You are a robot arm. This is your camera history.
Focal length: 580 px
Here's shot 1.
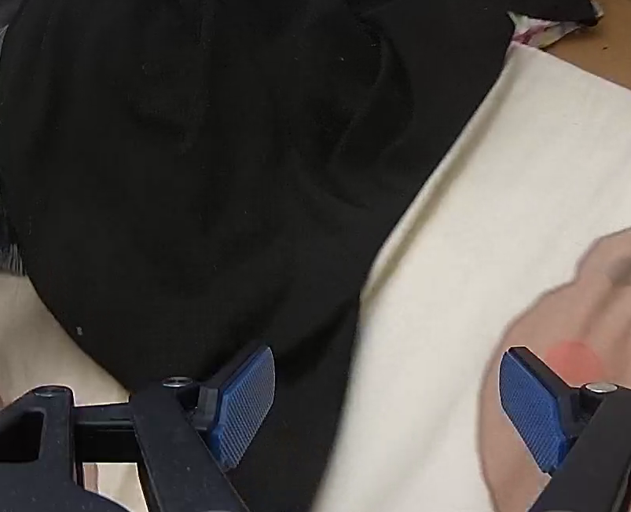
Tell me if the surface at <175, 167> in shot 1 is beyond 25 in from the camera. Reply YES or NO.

NO

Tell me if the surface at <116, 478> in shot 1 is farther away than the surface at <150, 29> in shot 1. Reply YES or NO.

NO

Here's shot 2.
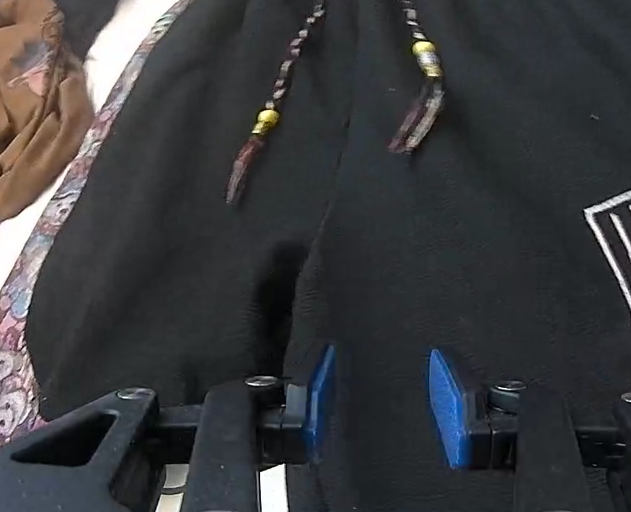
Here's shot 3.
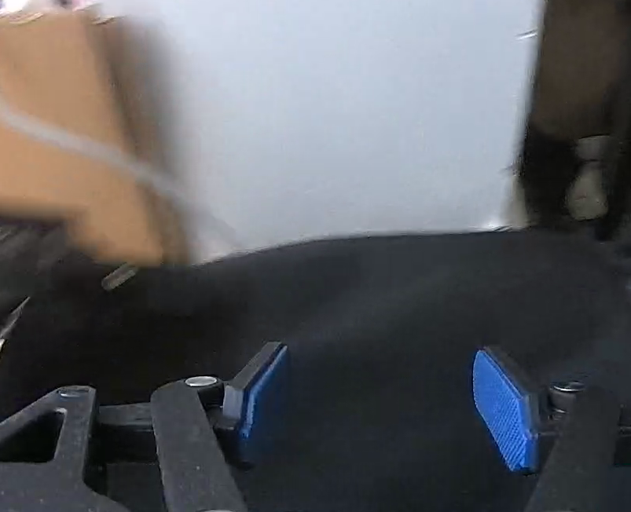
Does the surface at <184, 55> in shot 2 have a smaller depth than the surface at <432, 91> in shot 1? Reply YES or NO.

NO

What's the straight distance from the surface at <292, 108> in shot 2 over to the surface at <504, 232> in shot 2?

~7.1 in

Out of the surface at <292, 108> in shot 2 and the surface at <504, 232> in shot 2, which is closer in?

the surface at <504, 232> in shot 2

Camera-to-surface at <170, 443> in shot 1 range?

~3.1 in

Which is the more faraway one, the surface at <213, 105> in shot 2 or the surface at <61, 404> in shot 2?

the surface at <213, 105> in shot 2

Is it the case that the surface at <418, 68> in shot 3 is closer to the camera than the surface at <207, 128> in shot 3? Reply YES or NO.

YES

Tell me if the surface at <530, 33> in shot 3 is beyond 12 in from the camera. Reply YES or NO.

NO

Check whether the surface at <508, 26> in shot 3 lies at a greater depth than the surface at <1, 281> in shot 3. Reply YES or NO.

YES

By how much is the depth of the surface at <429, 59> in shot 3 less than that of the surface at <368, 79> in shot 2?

4.2 in

